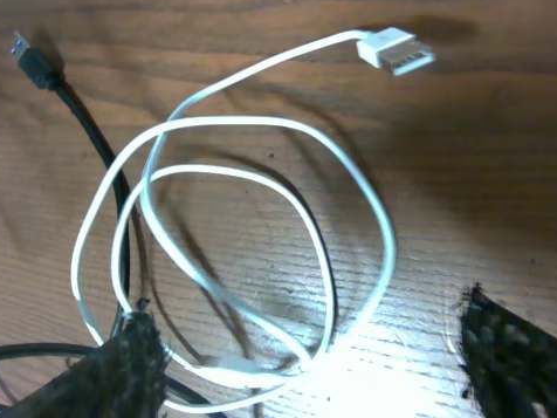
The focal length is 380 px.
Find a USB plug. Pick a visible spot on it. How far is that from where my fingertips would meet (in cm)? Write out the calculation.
Where the fingertips would meet: at (297, 345), depth ≈ 9.5 cm
USB plug: at (391, 49), depth ≈ 13.9 cm
Ahead = object depth - fingertip depth = 13.9 - 9.5 = 4.4 cm
Right of the fingertips ≈ 3.4 cm
Down from the fingertips ≈ -9.2 cm
Straight-line distance = sqrt(ahead^2 + right^2 + down^2) = sqrt(4.4^2 + 3.4^2 + (-9.2)^2) = 10.7 cm
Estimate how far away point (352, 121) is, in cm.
14.9
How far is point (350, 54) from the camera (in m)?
0.148
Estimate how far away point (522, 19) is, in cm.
12.7
